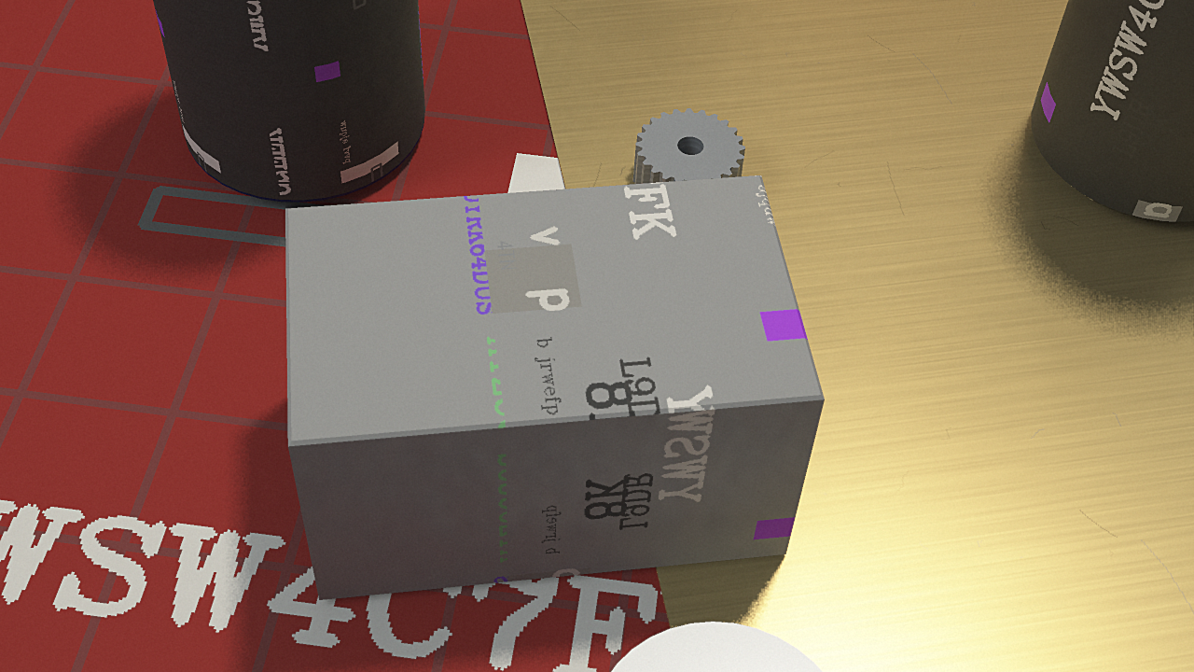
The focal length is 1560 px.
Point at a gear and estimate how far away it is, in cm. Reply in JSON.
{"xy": [687, 148], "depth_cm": 47.0}
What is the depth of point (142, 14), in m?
0.518
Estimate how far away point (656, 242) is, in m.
0.369
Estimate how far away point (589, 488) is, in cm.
35.7
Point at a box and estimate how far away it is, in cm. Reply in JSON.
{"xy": [544, 384], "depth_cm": 34.1}
